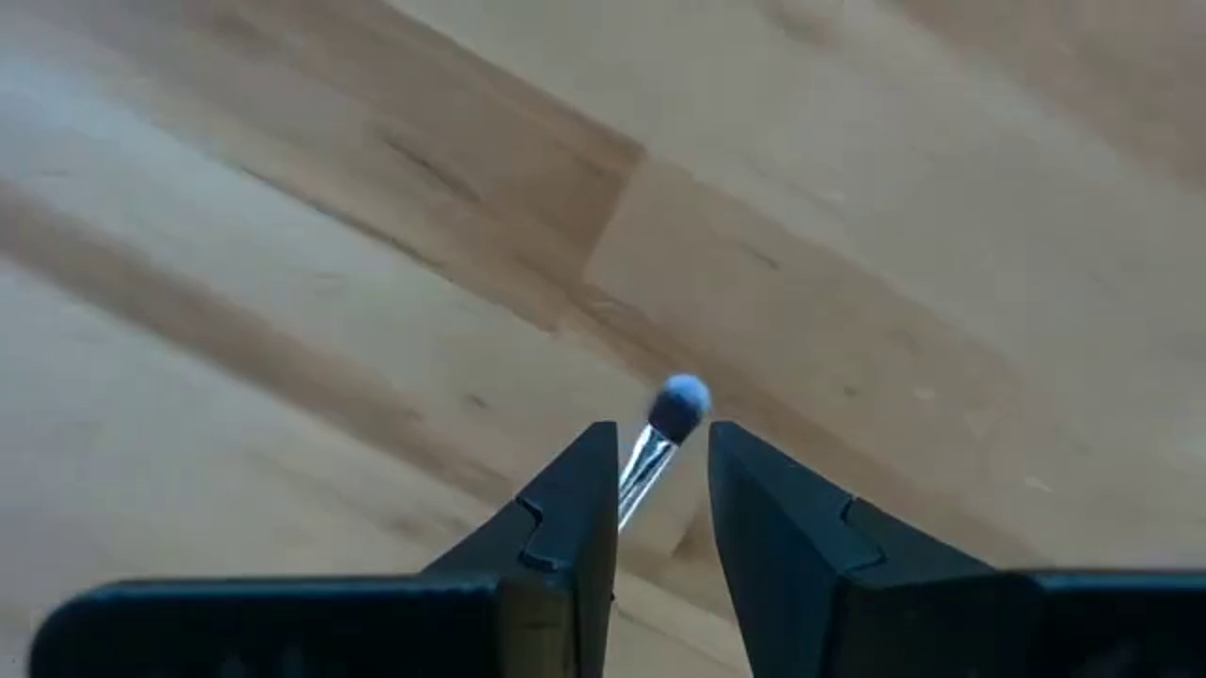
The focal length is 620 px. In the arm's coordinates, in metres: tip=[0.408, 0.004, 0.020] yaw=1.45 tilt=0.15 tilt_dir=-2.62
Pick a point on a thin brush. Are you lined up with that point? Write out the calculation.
Thin brush: at (681, 405)
Spot straight below the gripper: (669, 399)
Error right in the image ~ 0.002 m
Error up in the image ~ -0.001 m
Image right, in the arm's axes = (cos(yaw), sin(yaw)) = (cos(1.45), sin(1.45)) = (0.121, 0.993)
Image up, in the arm's axes = (-sin(yaw), cos(yaw)) = (-0.993, 0.121)
Move = error right * image right + error up * image up = 0.002 * (0.121, 0.993) + (-0.001) * (-0.993, 0.121) = (0.001, 0.002) m
Goal = tip + move = (0.408, 0.004) + (0.001, 0.002) = (0.409, 0.006) m
Length of the move = sqrt(0.001**2 + 0.002**2) = 0.002 m
Lined up (within 0.02 m)? 0.002 < 0.02, so yes
